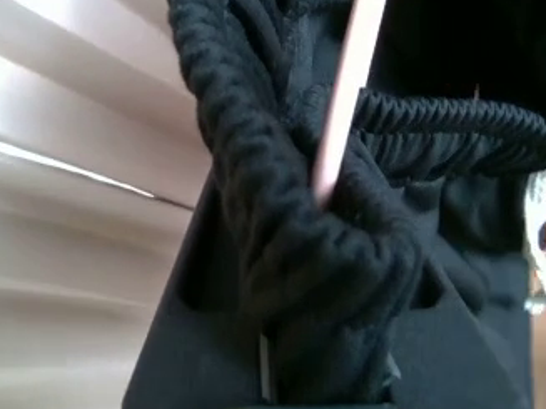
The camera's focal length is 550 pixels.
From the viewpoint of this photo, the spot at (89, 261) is 106.5 centimetres away.
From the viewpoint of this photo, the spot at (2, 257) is 90.1 centimetres away.
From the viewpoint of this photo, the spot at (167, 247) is 124.7 centimetres away.
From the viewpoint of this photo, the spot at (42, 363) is 107.0 centimetres away.
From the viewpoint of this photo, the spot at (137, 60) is 100.8 centimetres away.
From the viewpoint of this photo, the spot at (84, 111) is 95.5 centimetres away.
